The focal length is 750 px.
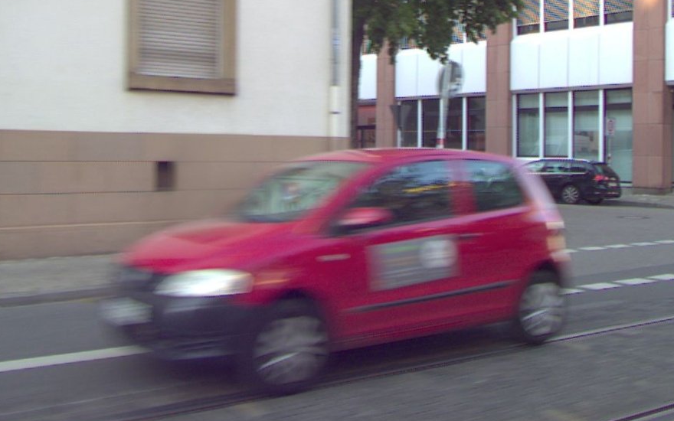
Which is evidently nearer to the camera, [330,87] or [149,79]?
[149,79]

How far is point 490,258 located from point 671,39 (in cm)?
2431

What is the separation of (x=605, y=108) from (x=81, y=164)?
78.0 feet

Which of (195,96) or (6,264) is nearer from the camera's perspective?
(6,264)

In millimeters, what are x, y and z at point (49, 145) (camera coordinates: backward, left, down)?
(-9749, 3859, -827)

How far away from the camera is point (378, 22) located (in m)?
17.5

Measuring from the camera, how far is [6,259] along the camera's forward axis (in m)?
9.16

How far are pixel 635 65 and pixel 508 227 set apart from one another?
24152mm

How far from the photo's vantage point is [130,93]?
1037 cm

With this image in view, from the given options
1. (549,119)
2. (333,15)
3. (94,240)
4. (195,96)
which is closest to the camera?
(94,240)

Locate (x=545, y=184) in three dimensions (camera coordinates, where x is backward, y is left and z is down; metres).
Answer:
(-6.40, -1.69, -0.21)

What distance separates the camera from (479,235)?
585 cm

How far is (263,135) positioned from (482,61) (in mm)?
22166

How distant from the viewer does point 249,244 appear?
5.08 meters

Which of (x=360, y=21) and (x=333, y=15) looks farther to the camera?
(x=360, y=21)

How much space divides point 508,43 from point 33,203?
25.2 metres

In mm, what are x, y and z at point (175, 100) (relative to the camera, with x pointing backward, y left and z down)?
(-10787, 2380, -1542)

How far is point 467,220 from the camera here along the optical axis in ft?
19.2

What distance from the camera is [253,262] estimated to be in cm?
502

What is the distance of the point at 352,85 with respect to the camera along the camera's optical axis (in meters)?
20.0

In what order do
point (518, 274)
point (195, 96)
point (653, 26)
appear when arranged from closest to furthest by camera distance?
point (518, 274) < point (195, 96) < point (653, 26)

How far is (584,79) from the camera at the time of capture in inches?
1155

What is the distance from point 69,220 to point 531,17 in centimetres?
2777
